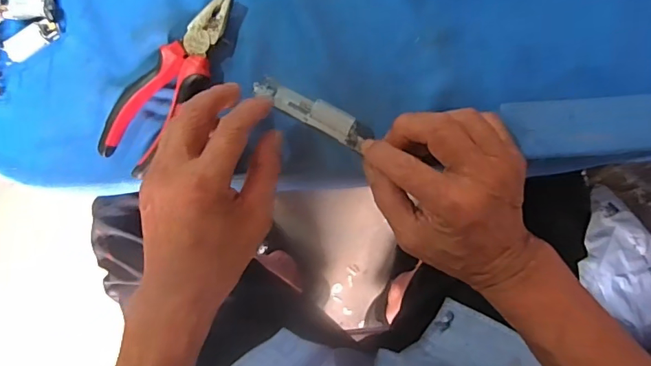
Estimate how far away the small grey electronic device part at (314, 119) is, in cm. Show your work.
Edge pixels: (257, 83), (367, 141)
Physical size ~ 9.4 cm
Apparent size = sqrt((367 - 257)**2 + (141 - 83)**2) = 124 px
Focal length ~ 480 px
Depth = focal length * physical size / apparent size = 480 * 9.4 / 124 = 36.4 cm
